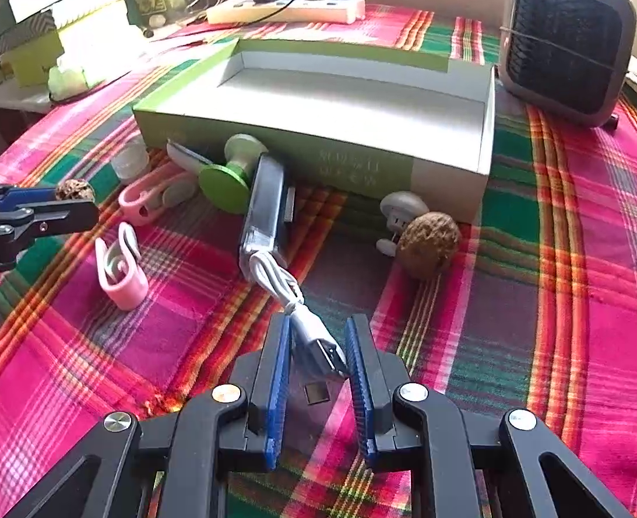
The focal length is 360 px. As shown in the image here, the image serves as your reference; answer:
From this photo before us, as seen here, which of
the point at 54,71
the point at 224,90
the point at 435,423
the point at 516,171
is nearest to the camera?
the point at 435,423

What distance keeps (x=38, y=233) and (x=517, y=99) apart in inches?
14.54

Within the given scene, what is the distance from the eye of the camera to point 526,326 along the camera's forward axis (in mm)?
143

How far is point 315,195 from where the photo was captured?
0.20 m

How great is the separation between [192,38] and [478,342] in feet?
1.74

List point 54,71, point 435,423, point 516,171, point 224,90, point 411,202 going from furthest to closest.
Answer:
point 54,71
point 224,90
point 516,171
point 411,202
point 435,423

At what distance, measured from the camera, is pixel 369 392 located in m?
0.08

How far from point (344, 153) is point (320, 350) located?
10.8 cm

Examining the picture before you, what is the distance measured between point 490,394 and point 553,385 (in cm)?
3.2

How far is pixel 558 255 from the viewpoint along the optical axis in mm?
163

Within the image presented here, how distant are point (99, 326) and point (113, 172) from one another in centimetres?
13.7

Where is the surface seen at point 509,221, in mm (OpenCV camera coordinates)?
(107, -19, 180)

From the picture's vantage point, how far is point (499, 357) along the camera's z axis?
13.6cm

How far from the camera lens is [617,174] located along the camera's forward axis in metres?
0.20

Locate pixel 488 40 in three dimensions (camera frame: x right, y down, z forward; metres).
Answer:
(0.231, -0.287, 0.376)

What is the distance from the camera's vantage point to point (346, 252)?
0.579 ft

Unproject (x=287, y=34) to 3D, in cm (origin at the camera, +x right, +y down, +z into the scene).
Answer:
(-4.0, -28.9, 39.7)

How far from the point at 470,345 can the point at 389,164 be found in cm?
9.5

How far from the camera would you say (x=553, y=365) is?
12.9 cm

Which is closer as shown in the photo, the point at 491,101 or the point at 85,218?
the point at 85,218

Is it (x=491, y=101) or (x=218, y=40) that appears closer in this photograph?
(x=491, y=101)

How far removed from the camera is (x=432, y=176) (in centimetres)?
16.6

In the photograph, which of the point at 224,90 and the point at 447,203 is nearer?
the point at 447,203
